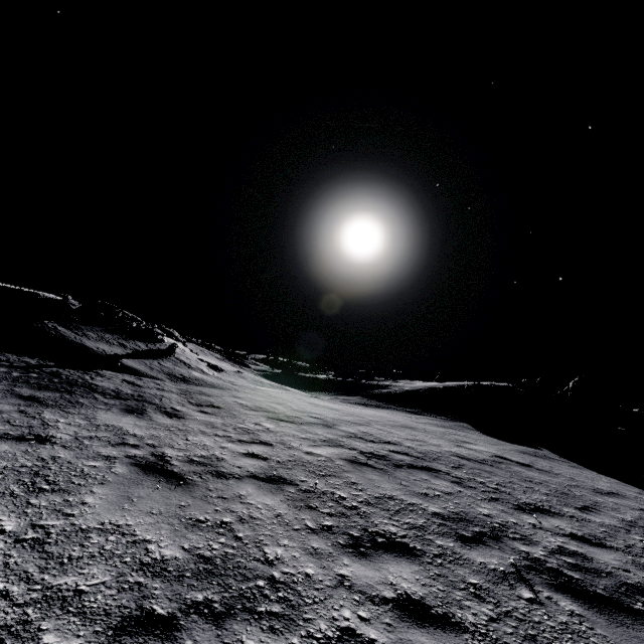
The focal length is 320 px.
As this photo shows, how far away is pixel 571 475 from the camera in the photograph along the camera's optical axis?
9609 mm

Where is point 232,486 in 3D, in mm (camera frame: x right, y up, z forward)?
(-1354, -2501, 4895)

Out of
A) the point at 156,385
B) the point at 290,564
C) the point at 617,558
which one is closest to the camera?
the point at 290,564

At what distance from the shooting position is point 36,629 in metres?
2.17

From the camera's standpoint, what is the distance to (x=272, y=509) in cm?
441

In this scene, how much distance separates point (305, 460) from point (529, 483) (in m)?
5.77

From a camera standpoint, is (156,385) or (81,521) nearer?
(81,521)

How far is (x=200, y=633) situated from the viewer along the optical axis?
237 centimetres

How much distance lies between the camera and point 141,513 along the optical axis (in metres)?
3.74

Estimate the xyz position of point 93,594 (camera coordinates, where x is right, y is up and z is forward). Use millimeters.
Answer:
(-1801, -2141, 2533)

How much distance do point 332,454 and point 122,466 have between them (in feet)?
14.0

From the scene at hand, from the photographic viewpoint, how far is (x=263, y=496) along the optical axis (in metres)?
4.75

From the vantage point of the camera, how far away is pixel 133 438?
6.25m

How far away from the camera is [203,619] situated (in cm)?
249

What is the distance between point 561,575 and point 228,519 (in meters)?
4.24

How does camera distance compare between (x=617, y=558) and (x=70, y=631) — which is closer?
(x=70, y=631)

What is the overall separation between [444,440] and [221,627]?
10782 mm

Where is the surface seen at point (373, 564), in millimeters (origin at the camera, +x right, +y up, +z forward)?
(580, -2707, 3602)

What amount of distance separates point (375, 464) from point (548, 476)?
5536 millimetres

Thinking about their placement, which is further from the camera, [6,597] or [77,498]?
[77,498]

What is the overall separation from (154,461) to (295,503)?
8.07 ft

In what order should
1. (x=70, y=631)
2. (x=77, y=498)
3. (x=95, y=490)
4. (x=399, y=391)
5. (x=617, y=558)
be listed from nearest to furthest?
1. (x=70, y=631)
2. (x=77, y=498)
3. (x=95, y=490)
4. (x=617, y=558)
5. (x=399, y=391)

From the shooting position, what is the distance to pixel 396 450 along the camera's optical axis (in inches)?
352
